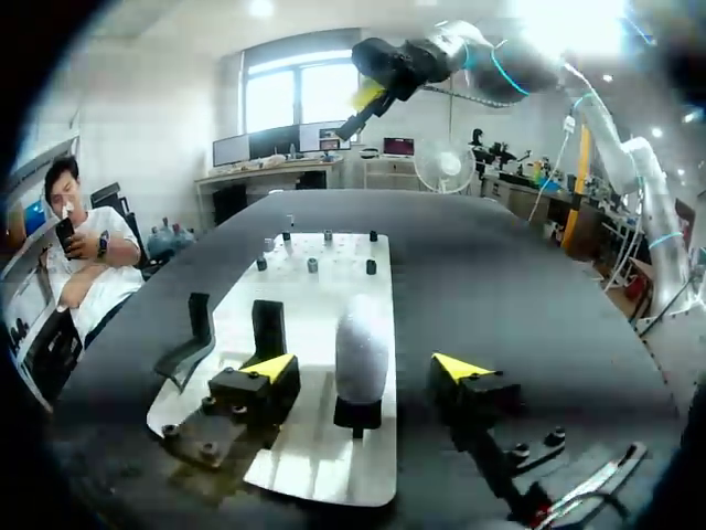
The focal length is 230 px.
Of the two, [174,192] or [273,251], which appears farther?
[174,192]

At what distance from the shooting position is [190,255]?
292 millimetres

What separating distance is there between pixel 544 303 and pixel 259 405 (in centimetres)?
26.3

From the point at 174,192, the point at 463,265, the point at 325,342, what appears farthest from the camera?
the point at 174,192

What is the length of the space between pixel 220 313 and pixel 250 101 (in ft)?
11.260

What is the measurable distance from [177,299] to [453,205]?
1.823ft

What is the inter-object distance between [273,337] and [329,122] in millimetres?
2582

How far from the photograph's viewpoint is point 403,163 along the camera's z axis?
2200mm

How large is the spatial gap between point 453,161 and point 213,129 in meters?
3.010

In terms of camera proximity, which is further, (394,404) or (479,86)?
(479,86)

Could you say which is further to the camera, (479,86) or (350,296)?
(479,86)

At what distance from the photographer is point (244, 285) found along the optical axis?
0.213 metres

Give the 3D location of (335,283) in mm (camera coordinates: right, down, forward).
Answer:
(-26, 12, 218)

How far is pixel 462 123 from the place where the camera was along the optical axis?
2.188m

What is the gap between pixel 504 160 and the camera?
4.735ft

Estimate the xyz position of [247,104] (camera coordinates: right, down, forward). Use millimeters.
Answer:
(-1582, -2268, 2283)

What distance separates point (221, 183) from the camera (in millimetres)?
2512

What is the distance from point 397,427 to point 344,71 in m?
3.186

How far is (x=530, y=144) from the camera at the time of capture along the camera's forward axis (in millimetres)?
2048

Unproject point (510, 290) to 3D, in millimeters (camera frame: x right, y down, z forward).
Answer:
(158, 22, 213)

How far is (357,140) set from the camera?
2465 mm

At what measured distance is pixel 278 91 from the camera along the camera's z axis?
2206mm

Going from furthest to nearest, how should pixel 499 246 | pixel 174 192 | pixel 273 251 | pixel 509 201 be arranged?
pixel 174 192 → pixel 509 201 → pixel 499 246 → pixel 273 251
